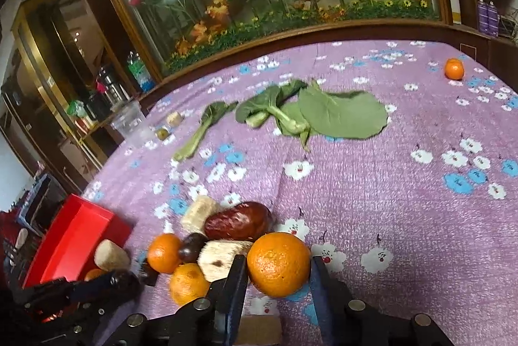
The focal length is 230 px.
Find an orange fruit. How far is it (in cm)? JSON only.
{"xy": [278, 260], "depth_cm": 10.9}
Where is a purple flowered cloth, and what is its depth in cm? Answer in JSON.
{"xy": [441, 215], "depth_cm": 13.0}
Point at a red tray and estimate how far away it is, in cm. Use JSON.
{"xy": [91, 227], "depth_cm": 26.3}
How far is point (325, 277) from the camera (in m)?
0.099
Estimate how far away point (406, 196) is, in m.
0.150
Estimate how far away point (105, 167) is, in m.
0.405
